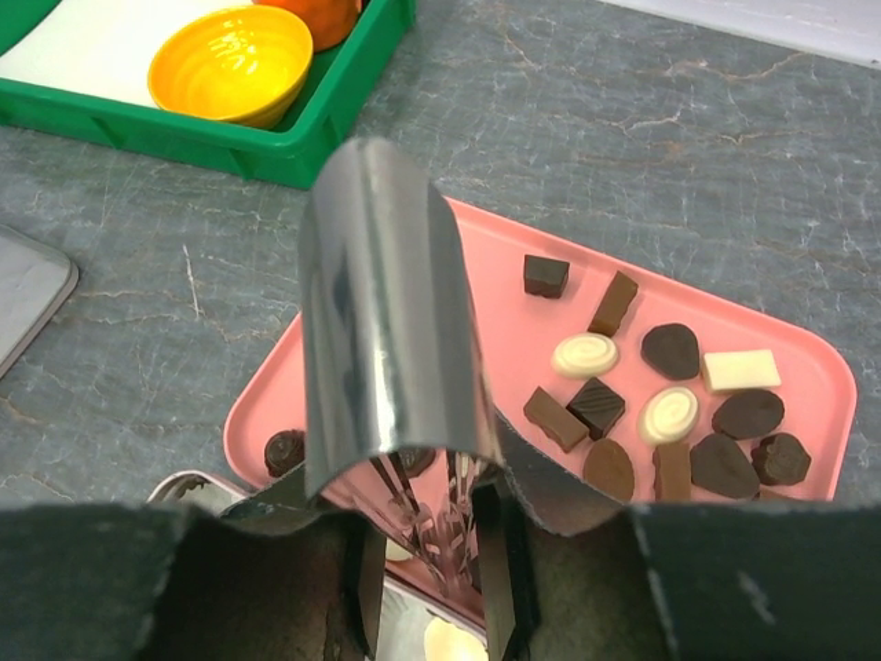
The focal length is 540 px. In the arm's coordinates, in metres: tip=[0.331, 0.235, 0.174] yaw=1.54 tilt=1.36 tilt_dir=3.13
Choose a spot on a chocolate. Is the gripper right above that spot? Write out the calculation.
Chocolate: pixel (750, 413)
Where the gripper would land: (431, 406)
Gap right in the picture ≈ 0.153 m
Gap up in the picture ≈ 0.040 m
Picture right, in the arm's axes = (cos(yaw), sin(yaw)) = (cos(1.54), sin(1.54)) = (0.031, 1.000)
Picture up, in the arm's axes = (-sin(yaw), cos(yaw)) = (-1.000, 0.031)
Move = gap right · picture right + gap up · picture up = 0.153 · (0.031, 1.000) + 0.040 · (-1.000, 0.031) = (-0.035, 0.154) m
New position = tip + move = (0.331, 0.235) + (-0.035, 0.154) = (0.296, 0.389) m
Distance to move = √((-0.035)² + 0.154²) = 0.158 m
Lined up (within 0.02 m)? 0.158 ≥ 0.02, so no
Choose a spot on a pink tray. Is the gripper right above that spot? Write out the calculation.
Pink tray: pixel (521, 327)
Where the gripper would land: (431, 406)
Gap right in the picture ≈ 0.039 m
Gap up in the picture ≈ 0.105 m
Picture right, in the arm's axes = (cos(yaw), sin(yaw)) = (cos(1.54), sin(1.54)) = (0.031, 1.000)
Picture up, in the arm's axes = (-sin(yaw), cos(yaw)) = (-1.000, 0.031)
Move = gap right · picture right + gap up · picture up = 0.039 · (0.031, 1.000) + 0.105 · (-1.000, 0.031) = (-0.104, 0.042) m
New position = tip + move = (0.331, 0.235) + (-0.104, 0.042) = (0.227, 0.277) m
Distance to move = √((-0.104)² + 0.042²) = 0.112 m
Lined up (within 0.02 m)? 0.112 ≥ 0.02, so no
